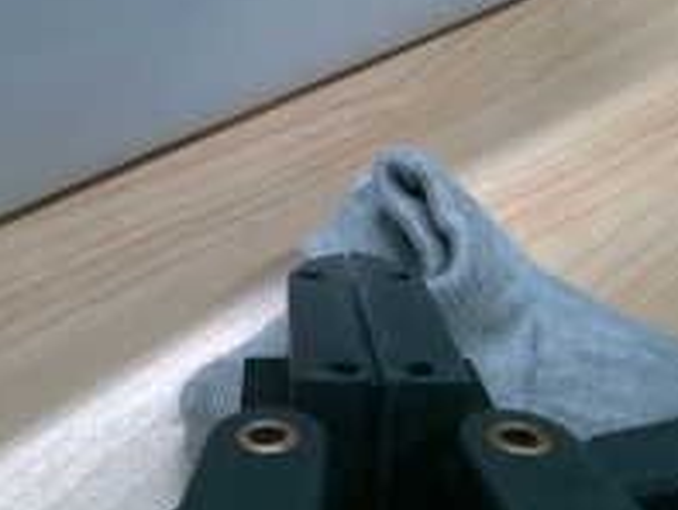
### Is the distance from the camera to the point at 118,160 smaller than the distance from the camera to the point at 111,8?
no

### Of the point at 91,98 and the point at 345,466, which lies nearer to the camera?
the point at 345,466

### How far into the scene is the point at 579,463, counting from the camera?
approx. 6.8 cm

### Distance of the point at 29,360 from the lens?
approx. 13.1 cm

